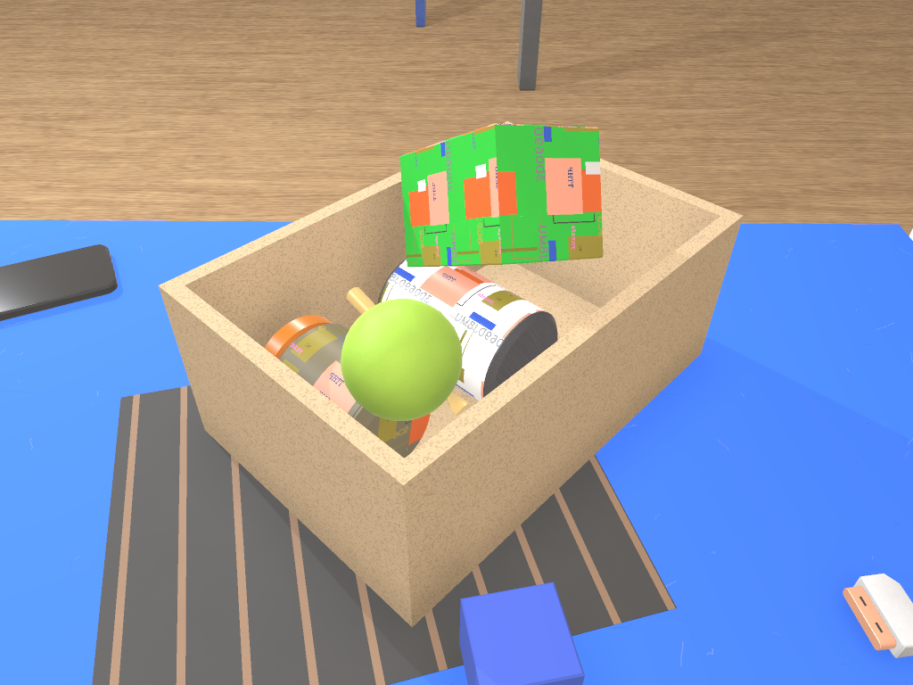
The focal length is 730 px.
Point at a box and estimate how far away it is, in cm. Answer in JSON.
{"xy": [504, 197], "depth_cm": 39.6}
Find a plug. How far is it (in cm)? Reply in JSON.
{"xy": [883, 613], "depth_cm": 38.2}
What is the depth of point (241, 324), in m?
0.456
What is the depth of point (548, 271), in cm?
60.9
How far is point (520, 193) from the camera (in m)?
0.400
